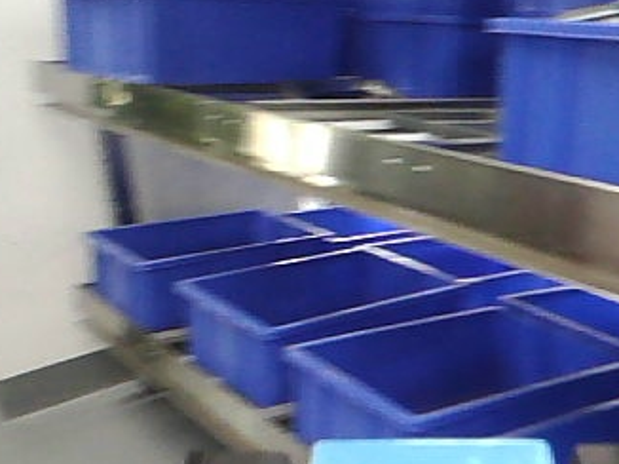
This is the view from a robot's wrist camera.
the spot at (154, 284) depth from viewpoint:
206.9 centimeters.
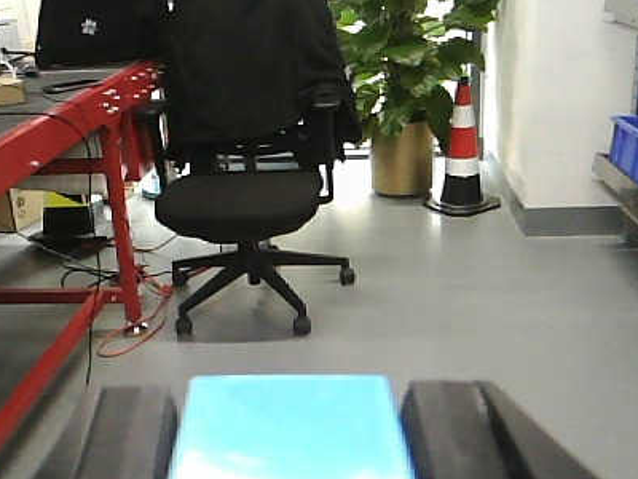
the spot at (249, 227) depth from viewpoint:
216.9 centimeters.
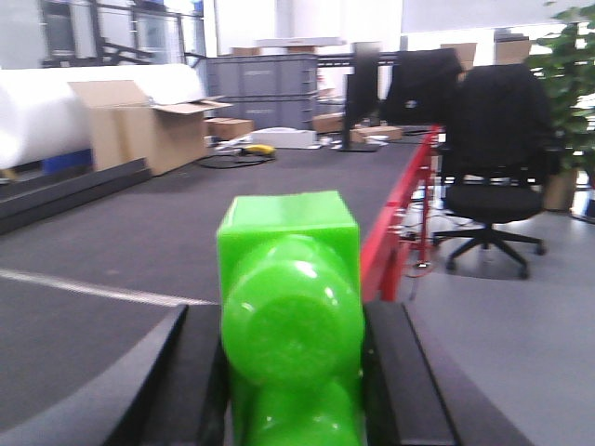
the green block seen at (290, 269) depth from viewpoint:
9.2 centimeters.
